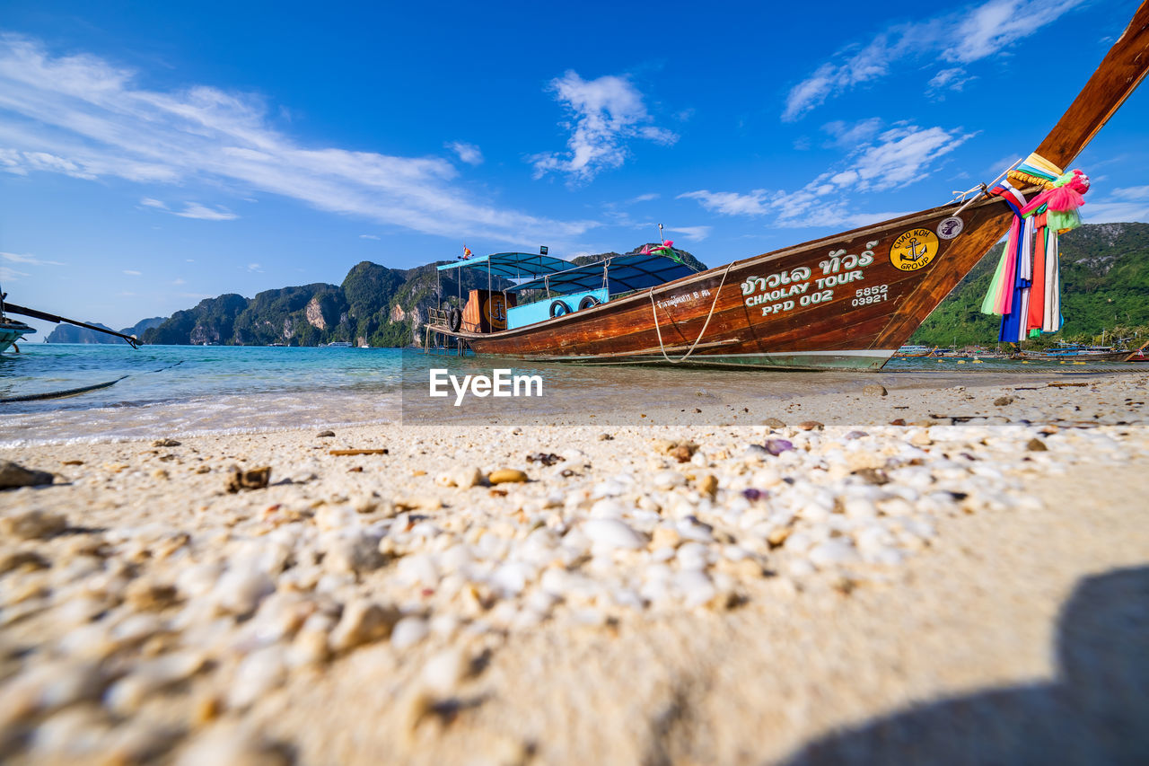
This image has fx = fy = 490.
- How far from the colorful ribbon bundle on bow near (x=1034, y=249) is the rope on boat hull near (x=704, y=326)? Tell me briefly.
- Around 1.96 meters.
- Depth reading at the rope on boat hull near (x=704, y=326)? Answer in a sentence.
- The camera is 3.85 meters from the rope on boat hull near (x=704, y=326).
- real length of the colorful ribbon bundle on bow near (x=1034, y=249)? Tell me briefly.
- Maybe 1.04 meters.
